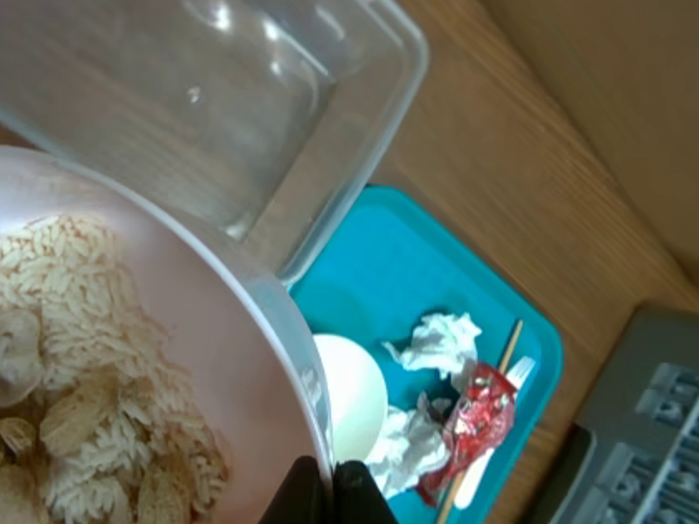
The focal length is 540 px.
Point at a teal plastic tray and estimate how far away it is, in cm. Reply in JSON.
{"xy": [396, 271], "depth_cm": 45.7}
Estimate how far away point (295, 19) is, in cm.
37.4
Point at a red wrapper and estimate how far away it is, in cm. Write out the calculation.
Location: (478, 425)
Edges: (433, 506), (503, 378)
Span in pixels = √((503 − 433)² + (506 − 378)²) = 146 px
True span ≈ 12.2 cm
Distance from the camera = focal length × true span / span in pixels = 540 × 12.2 / 146 = 45.1 cm
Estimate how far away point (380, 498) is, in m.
0.077
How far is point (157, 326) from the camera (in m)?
0.128
